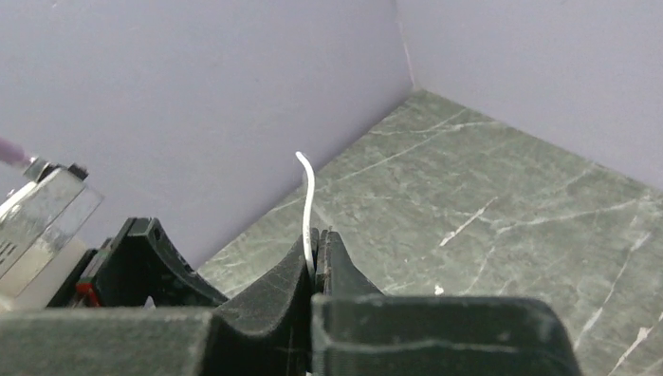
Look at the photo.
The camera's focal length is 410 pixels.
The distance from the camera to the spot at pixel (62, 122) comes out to 20.5 inches.
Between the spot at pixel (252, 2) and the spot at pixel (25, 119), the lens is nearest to the spot at pixel (25, 119).
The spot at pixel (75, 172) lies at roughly 7.6 inches from the camera.
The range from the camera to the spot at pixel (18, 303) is 6.7 inches.
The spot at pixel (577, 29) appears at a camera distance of 17.5 inches.
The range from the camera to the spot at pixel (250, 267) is 25.9 inches.
